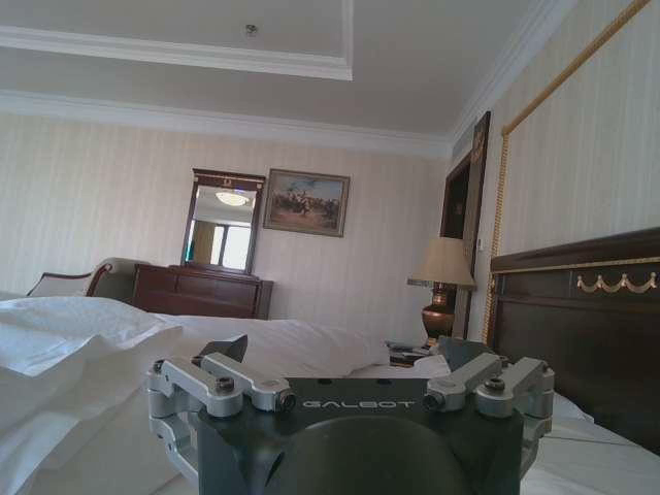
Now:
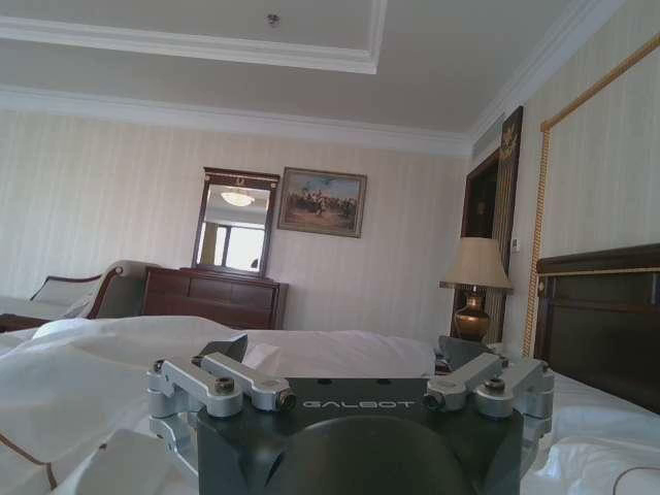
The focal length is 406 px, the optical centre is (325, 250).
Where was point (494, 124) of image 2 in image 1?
[469, 127]
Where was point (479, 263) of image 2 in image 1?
[443, 262]
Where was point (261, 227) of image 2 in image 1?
[249, 226]
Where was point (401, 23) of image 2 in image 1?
[369, 32]
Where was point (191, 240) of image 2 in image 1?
[180, 239]
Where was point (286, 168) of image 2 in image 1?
[271, 169]
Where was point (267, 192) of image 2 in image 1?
[253, 192]
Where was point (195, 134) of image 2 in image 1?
[185, 137]
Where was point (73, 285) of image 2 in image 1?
[67, 281]
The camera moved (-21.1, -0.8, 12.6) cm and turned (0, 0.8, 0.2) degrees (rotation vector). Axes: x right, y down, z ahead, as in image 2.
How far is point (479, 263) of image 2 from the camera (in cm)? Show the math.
In image 1: (443, 262)
Lens distortion: small
Without the rotation = (443, 262) rotated by (0, -0.8, -0.2) degrees = (437, 262)
Parallax in x = 437 − 479 = -42 px
Pixels from centre = 437 − 325 = 112 px
Depth = (focal length × move right − pixels from centre × move ahead) ÷ parallax = (406 × (-21.1) − 112 × 12.6) ÷ (-42) = (-8566.6 − 1411.2) ÷ (-42) = -9977.8 ÷ (-42) = 237.6 cm
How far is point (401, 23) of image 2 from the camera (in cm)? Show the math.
In image 1: (369, 32)
Lens distortion: small
Without the rotation = (369, 32) rotated by (0, -0.8, -0.2) degrees = (363, 32)
Parallax in x = 363 − 401 = -38 px
Pixels from centre = 363 − 325 = 38 px
Depth = (focal length × move right − pixels from centre × move ahead) ÷ parallax = (406 × (-21.1) − 38 × 12.6) ÷ (-38) = (-8566.6 − 478.8) ÷ (-38) = -9045.4 ÷ (-38) = 238.0 cm
